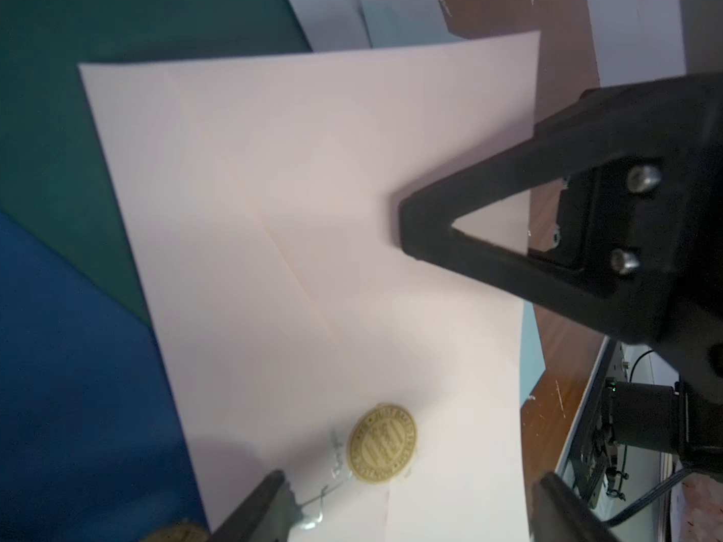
larger camera distance the surface at x=68, y=235 or the surface at x=364, y=412:
the surface at x=364, y=412
camera depth of the surface at x=692, y=124:
2.7 in
distance between the surface at x=280, y=494 and the surface at x=660, y=429:
14.9 in
closer one (the surface at x=240, y=154, the surface at x=660, y=429):
the surface at x=240, y=154
